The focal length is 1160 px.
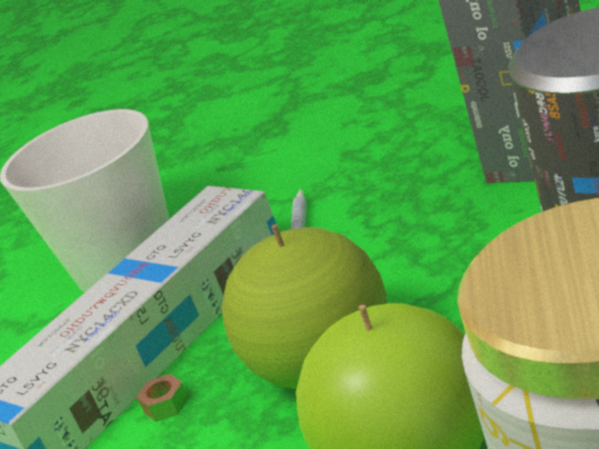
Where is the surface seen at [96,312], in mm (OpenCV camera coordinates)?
(-97, 42, 555)

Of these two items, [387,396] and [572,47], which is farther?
[572,47]

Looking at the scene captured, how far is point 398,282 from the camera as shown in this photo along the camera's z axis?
1.869ft

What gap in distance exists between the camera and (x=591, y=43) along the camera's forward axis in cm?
47.2

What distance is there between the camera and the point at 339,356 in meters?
0.420

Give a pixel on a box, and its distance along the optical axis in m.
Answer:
[119, 329], 0.541 m

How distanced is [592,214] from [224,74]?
590mm

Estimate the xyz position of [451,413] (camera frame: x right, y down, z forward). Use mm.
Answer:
(54, 67, 410)

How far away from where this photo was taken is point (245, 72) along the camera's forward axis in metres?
0.872

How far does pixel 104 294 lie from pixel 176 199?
0.164 m

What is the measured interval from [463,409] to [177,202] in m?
0.344

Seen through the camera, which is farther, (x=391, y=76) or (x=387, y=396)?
(x=391, y=76)

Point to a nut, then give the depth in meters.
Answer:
[163,398], 0.529 meters

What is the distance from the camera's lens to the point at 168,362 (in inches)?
22.33

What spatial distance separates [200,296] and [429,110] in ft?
0.719

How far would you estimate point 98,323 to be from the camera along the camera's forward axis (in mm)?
546

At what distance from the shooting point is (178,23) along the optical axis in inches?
40.17

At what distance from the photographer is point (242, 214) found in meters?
0.599

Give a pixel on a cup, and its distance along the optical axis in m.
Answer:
[94,200], 0.607 m
